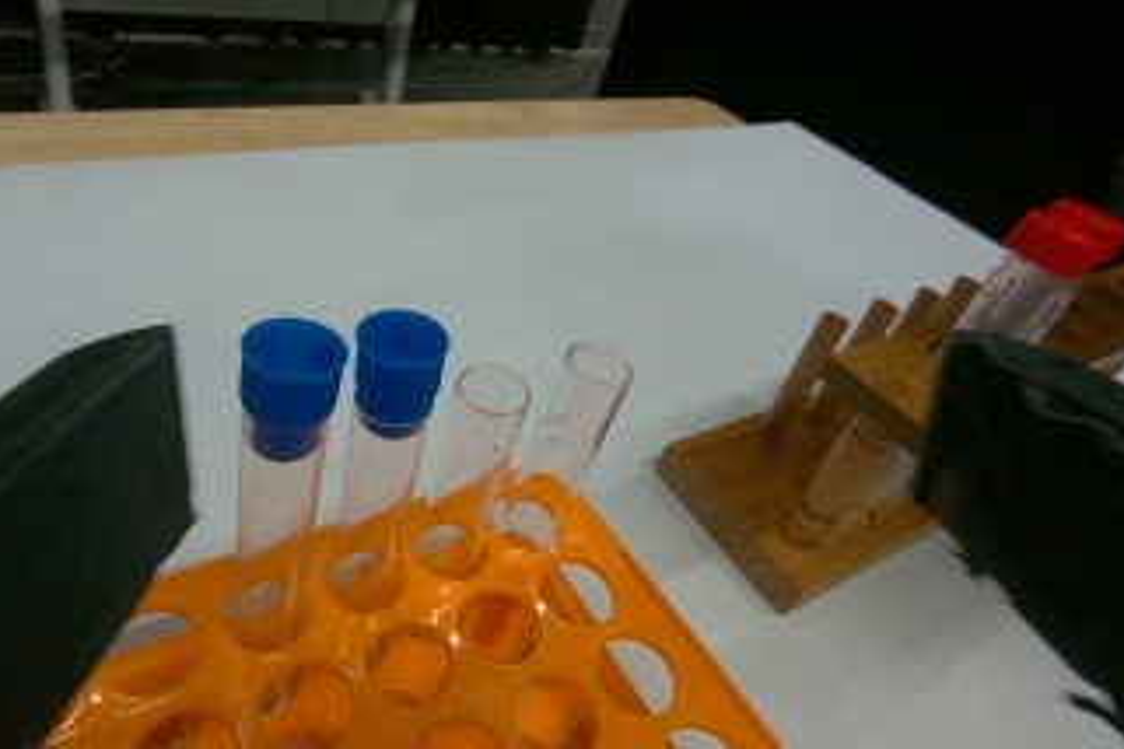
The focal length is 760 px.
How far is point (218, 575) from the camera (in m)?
0.164
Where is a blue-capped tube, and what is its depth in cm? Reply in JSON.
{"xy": [292, 348], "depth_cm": 12.0}
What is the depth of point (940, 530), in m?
0.297
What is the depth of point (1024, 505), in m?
0.072
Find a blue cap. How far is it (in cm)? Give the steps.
Position in the image: (400, 337)
Opposite edges: (395, 436), (404, 314)
Size in pixels = sqrt((404 - 395)^2 + (436 - 314)^2) = 122 px
Physical size ≈ 2.2 cm
Depth = focal length * physical size / size in pixels = 760 * 2.2 / 122 = 13.7 cm
